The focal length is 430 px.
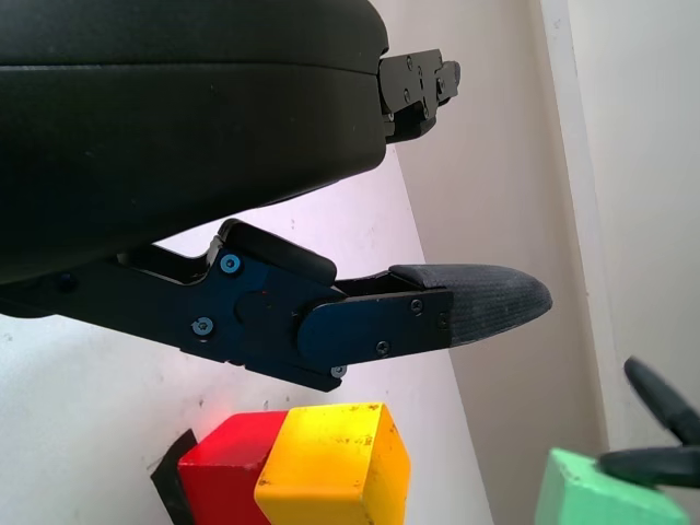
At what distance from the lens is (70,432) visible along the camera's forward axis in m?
0.140

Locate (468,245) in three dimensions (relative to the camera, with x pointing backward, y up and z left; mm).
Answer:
(-464, 16, -129)

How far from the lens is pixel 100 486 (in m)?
0.146

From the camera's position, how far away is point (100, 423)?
148 mm

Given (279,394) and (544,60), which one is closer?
(279,394)

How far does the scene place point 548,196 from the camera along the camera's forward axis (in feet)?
1.374

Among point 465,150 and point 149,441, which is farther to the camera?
point 465,150

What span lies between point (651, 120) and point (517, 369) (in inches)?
11.37

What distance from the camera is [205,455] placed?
0.172 metres

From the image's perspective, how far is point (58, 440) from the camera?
0.136 meters

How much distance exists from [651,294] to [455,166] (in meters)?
0.235

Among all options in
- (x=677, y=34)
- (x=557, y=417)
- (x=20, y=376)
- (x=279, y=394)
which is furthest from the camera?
(x=557, y=417)

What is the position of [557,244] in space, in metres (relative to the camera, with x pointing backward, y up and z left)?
(-0.432, 0.016, -0.210)

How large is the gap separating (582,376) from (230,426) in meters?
0.432

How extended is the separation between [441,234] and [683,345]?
26.9cm

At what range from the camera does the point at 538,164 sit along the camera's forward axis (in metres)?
0.412

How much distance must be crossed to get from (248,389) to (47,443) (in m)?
0.092

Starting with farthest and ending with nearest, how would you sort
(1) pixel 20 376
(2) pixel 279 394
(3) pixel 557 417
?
1. (3) pixel 557 417
2. (2) pixel 279 394
3. (1) pixel 20 376

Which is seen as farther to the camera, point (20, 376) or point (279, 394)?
point (279, 394)

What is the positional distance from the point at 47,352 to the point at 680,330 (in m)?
0.525

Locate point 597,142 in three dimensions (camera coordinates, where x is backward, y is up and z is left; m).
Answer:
(-0.394, 0.109, -0.230)

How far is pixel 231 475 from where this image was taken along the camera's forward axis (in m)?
0.164

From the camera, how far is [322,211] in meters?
0.295
